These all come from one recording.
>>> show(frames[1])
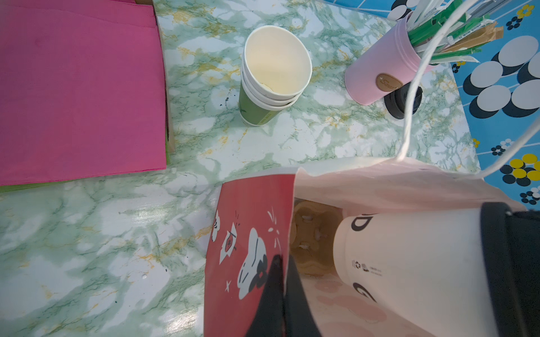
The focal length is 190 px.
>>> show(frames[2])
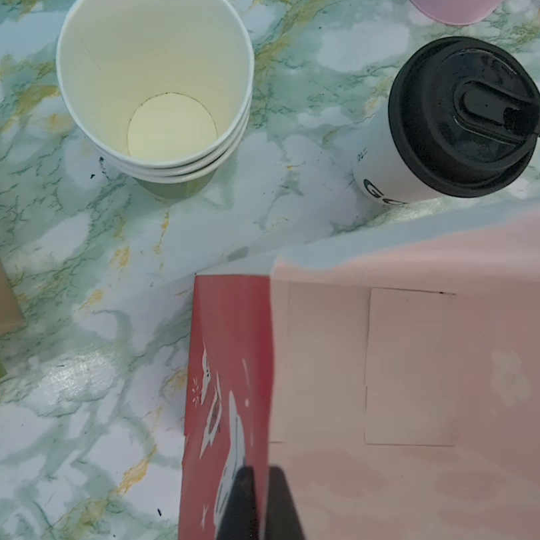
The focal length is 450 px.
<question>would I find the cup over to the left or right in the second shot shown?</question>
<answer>Left.</answer>
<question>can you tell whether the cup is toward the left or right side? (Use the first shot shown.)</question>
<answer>Right.</answer>
